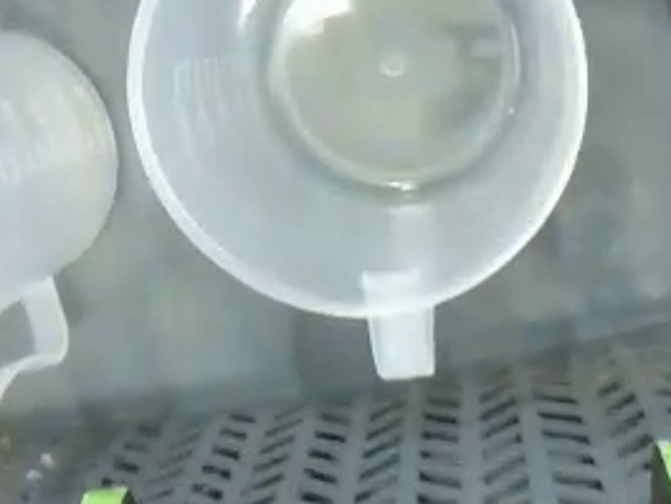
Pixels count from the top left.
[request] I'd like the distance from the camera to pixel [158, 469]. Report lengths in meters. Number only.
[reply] 0.286
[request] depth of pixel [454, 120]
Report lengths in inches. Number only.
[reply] 11.5
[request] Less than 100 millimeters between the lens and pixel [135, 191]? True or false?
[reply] false
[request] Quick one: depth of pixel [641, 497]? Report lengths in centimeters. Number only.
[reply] 20.8
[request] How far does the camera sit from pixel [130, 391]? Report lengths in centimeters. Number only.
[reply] 33.0
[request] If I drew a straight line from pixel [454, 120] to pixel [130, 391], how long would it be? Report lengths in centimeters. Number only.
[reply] 15.2
